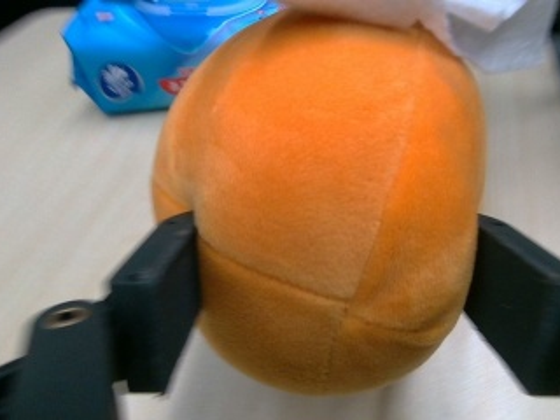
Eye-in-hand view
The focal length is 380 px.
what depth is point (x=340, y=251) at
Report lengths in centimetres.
~7 cm
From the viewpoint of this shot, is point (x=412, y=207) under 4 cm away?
no
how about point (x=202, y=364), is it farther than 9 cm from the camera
yes
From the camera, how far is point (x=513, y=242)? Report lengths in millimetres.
~76 mm
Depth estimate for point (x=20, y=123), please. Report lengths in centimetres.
~34 cm
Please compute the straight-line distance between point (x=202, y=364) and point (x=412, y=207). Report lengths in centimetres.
~14 cm
